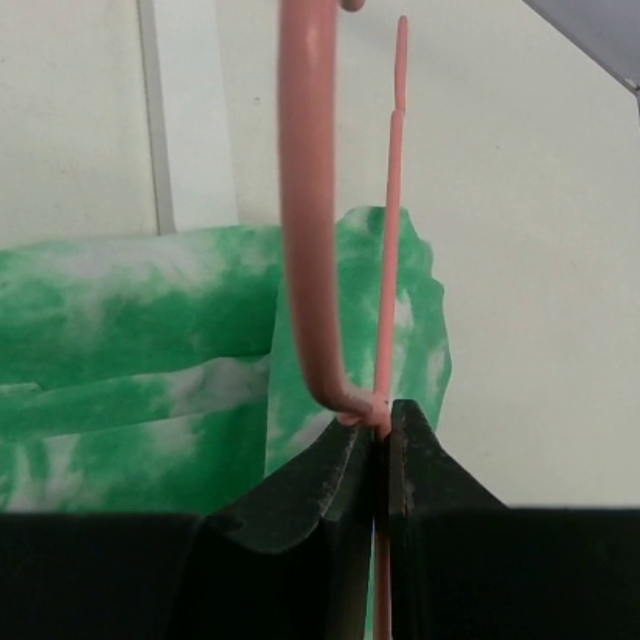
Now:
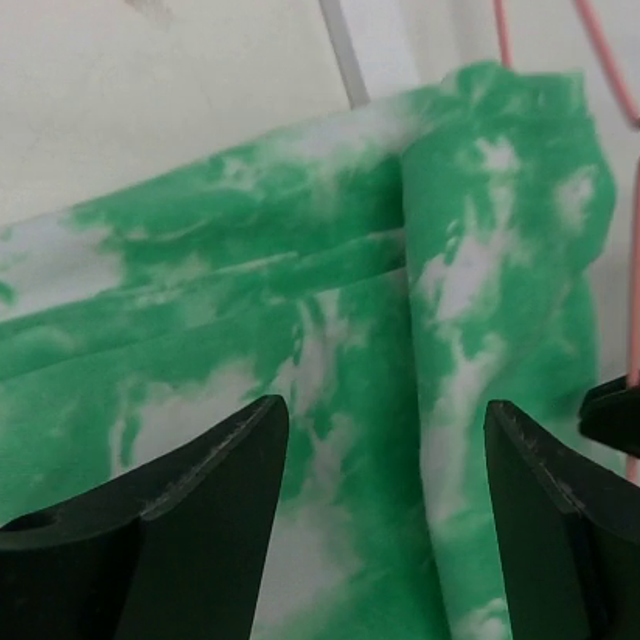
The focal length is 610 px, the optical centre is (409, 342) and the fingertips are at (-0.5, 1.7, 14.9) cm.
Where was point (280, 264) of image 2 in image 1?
[5, 397]
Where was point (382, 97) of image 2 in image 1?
[188, 228]
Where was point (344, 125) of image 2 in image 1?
[131, 248]
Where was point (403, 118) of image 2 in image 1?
[201, 254]
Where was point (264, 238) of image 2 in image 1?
out of view
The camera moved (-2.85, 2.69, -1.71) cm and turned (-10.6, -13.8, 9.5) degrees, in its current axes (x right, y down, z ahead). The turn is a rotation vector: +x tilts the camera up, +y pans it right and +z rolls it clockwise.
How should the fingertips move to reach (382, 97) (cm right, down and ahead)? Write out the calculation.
Same point in image 1: (188, 228)
Lens distortion: small
Without the rotation = (188, 228) rotated by (10.6, 13.8, -9.5) degrees = (313, 143)
Disparity in x = 313 - 382 = -69 px
Pixels from centre = 313 - 409 = -96 px
Depth = (focal length * move right - pixels from centre * move ahead) / disparity = (610 * (-2.85) - (-96) * (-1.71)) / (-69) = (-1738.5 - 164.16) / (-69) = -1902.66 / (-69) = 27.6 cm
Right of the camera = (x - centre x) * depth / focal length = (382 - 409) * 27.6 / 610 = -1.2 cm
Down from the camera = (y - centre y) * depth / focal length = (97 - 342) * 27.6 / 610 = -11.1 cm
Offset = (right, down, depth) - fingertips = (-1.2, -11.1, 27.6) - (-0.5, 1.7, 14.9) = (-0.7, -12.8, 12.7) cm
If I closed now, would that point be between the fingertips? no
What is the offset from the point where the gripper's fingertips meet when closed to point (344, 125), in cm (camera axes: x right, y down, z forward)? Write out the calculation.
Same point in image 1: (131, 248)
Lens distortion: small
Without the rotation = (131, 248) rotated by (10.6, 13.8, -9.5) degrees = (266, 175)
Disparity in x = 266 - 344 = -78 px
Pixels from centre = 266 - 409 = -143 px
Depth = (focal length * move right - pixels from centre * move ahead) / disparity = (610 * (-2.85) - (-143) * (-1.71)) / (-78) = (-1738.5 - 244.53) / (-78) = -1983.03 / (-78) = 25.4 cm
Right of the camera = (x - centre x) * depth / focal length = (344 - 409) * 25.4 / 610 = -2.7 cm
Down from the camera = (y - centre y) * depth / focal length = (125 - 342) * 25.4 / 610 = -9.0 cm
Offset = (right, down, depth) - fingertips = (-2.7, -9.0, 25.4) - (-0.5, 1.7, 14.9) = (-2.2, -10.7, 10.5) cm
If I closed now, would that point be between the fingertips? no
